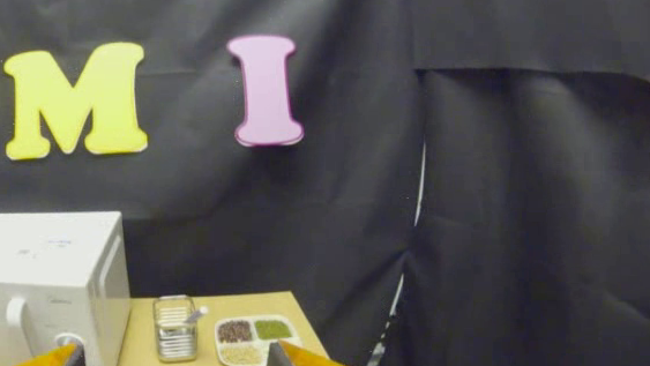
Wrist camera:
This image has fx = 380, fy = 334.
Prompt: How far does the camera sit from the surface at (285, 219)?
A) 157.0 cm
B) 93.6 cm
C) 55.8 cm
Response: B

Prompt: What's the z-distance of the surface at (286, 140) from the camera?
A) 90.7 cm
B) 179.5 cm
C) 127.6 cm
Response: A

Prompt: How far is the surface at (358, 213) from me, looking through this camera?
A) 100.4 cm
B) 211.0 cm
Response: A

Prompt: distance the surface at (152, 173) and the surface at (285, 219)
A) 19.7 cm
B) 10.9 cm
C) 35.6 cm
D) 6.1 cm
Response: C

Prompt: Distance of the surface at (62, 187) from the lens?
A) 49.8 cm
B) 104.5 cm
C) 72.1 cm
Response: C

